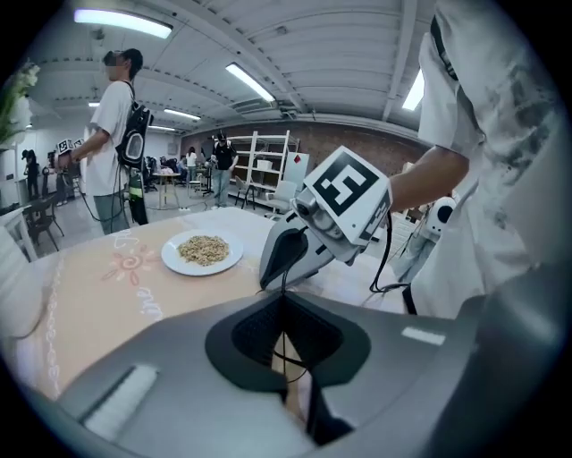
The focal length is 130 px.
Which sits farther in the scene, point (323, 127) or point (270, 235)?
point (323, 127)

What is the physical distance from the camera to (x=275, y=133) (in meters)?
3.465

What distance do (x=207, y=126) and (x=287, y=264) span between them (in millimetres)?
6362

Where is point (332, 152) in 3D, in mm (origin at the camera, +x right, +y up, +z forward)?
(1276, 1809, 2978)

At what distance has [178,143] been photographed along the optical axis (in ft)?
15.188

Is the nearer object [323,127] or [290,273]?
[290,273]

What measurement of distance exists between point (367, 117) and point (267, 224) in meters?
3.929

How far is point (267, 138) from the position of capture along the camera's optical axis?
10.220 feet

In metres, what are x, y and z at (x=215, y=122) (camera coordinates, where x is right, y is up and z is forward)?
(-2.436, 3.880, 4.015)

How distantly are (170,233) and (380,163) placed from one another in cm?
369.8

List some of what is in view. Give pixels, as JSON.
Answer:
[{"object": "backpack", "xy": [135, 139]}, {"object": "glasses", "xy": [282, 289]}]

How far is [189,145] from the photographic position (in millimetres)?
4623

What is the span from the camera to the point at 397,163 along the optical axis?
7.656 feet

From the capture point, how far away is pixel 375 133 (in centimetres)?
240.3

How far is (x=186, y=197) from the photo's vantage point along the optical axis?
328.7 cm

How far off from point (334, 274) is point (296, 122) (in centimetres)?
416.7

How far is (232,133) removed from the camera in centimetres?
407.6

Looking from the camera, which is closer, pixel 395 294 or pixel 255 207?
pixel 395 294
